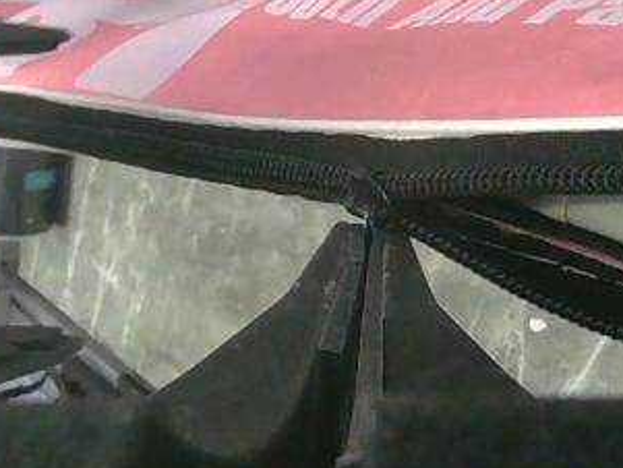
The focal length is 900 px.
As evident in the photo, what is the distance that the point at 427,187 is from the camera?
0.457ft

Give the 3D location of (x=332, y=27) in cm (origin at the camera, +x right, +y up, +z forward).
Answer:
(0.5, 4.6, 19.8)

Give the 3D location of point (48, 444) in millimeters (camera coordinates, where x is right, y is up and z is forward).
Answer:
(-9, -7, 35)

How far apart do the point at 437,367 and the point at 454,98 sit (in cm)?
8.1

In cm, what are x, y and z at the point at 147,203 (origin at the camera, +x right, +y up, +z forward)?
(-10.5, 2.1, 60.0)

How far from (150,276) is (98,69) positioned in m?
0.392

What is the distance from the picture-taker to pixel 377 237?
0.434ft

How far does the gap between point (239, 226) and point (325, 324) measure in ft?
1.326

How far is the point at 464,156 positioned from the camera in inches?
5.53

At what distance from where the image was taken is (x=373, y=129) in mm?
160

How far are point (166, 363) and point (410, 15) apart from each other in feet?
1.404

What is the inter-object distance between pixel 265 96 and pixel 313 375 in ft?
0.358

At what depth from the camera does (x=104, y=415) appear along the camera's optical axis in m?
0.035

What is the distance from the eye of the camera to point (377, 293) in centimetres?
10.9

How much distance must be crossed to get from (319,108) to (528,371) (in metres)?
0.192

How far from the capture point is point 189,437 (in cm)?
4.3

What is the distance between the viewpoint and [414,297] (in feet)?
0.353

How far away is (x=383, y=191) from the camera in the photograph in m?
0.143
